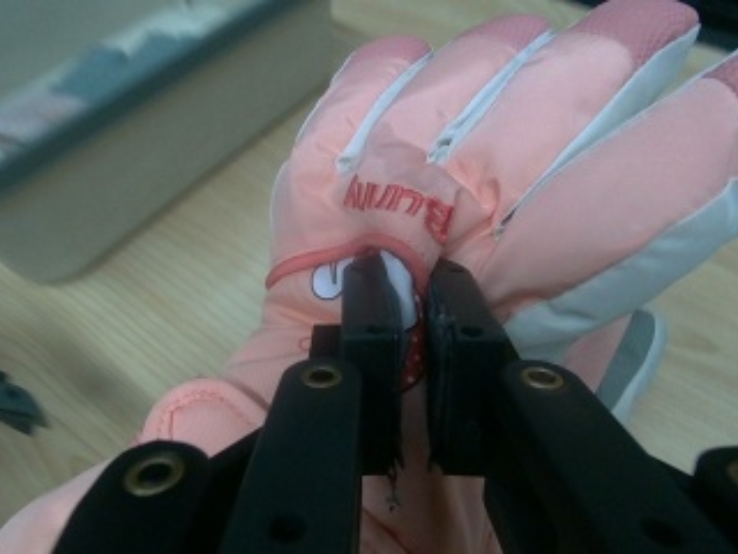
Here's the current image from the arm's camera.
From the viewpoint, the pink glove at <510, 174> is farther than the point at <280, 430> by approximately 6.0cm.
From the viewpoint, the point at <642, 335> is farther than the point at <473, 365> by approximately 14.0cm.
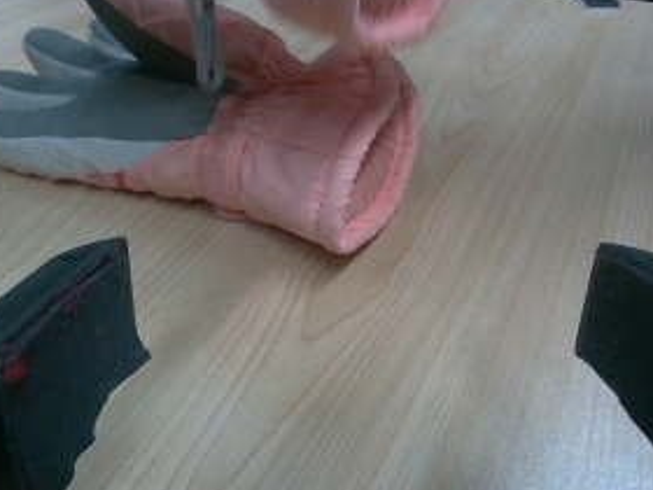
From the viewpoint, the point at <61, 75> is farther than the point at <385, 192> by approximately 5.5cm.
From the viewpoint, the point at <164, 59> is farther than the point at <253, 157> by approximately 4.1cm.
